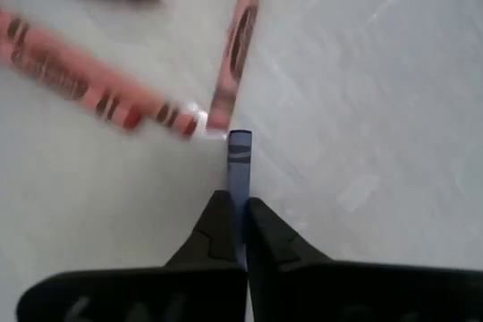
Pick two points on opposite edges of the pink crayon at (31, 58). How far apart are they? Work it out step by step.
True size ≈ 1.1 cm
Edge pixels: (24, 73), (37, 50)
Size in pixels = √((37 - 24)² + (73 - 50)²) = 26 px
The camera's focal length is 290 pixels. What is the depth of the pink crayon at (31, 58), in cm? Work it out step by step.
Distance from the camera = focal length · true size / size in pixels = 290 · 1.1 / 26 = 12.3 cm
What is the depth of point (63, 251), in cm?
12.0
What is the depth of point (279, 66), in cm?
12.3
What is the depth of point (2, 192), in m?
0.121
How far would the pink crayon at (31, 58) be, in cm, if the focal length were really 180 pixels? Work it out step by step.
Distance from the camera = focal length · true size / size in pixels = 180 · 1.1 / 26 = 7.6 cm
